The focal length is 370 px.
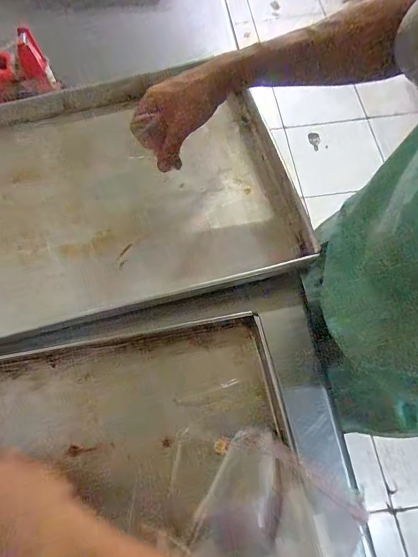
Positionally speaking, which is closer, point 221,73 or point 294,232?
point 221,73

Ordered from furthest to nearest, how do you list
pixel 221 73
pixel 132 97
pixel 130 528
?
pixel 132 97, pixel 221 73, pixel 130 528

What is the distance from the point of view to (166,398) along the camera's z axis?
1.447 ft

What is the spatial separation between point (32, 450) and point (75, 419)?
0.058 m

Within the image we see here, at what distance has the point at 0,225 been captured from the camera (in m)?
0.540

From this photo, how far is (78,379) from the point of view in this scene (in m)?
0.442

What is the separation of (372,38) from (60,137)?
453mm

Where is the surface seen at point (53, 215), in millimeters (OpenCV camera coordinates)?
(-238, -95, 544)

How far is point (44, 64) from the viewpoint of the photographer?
0.601 meters

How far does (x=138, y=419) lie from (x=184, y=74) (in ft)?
1.339

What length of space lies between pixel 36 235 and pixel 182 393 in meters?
0.316

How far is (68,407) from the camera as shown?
0.430 metres

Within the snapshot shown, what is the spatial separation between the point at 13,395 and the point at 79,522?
0.168 m

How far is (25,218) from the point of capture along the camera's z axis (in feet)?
1.782

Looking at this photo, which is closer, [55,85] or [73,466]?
[73,466]

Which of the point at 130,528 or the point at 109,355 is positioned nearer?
the point at 130,528

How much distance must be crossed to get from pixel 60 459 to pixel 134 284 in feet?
0.775

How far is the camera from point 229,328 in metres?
0.479

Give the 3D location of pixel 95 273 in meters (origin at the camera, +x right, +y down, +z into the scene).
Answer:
(-0.163, -0.007, 0.511)

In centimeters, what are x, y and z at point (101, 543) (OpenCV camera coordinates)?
(-11.2, 27.5, 36.1)

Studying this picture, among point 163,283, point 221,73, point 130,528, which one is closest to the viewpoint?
point 130,528

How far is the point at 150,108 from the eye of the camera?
0.420 meters

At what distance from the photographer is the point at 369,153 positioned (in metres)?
1.909
